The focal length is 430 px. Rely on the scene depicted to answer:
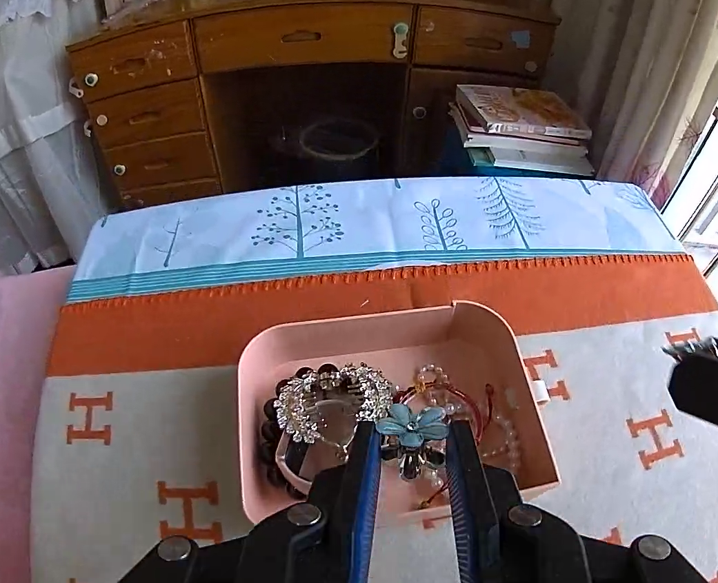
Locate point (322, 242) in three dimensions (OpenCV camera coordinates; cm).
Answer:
(-3.3, -4.4, 37.9)

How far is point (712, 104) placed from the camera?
43.8 cm

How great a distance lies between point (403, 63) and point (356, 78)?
30.4 cm

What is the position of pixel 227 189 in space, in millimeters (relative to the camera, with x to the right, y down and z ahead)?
(-385, -301, 1178)

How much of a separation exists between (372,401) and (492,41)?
0.923 metres

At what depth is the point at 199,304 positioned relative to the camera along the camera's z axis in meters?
0.336

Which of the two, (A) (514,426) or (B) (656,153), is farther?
(B) (656,153)

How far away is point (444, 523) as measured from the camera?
0.233 meters

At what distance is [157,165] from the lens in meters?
1.056

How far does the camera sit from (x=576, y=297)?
0.339 metres

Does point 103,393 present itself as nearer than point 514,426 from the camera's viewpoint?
No

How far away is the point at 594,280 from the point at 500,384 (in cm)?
16.4

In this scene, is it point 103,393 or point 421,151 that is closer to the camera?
point 103,393

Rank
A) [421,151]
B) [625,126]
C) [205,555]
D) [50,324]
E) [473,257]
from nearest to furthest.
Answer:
[205,555]
[473,257]
[50,324]
[625,126]
[421,151]

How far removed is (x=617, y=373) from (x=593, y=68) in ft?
2.550

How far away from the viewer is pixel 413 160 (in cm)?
110.5

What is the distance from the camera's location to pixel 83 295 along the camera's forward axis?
13.66 inches

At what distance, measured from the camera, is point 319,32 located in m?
0.817

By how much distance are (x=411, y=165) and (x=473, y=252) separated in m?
0.812

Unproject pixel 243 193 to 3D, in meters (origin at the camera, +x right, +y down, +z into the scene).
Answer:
(-0.121, -0.103, 0.424)

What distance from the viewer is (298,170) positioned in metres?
1.216

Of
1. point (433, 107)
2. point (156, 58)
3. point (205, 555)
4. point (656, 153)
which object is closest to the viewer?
point (205, 555)

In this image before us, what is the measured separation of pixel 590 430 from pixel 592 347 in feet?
0.243
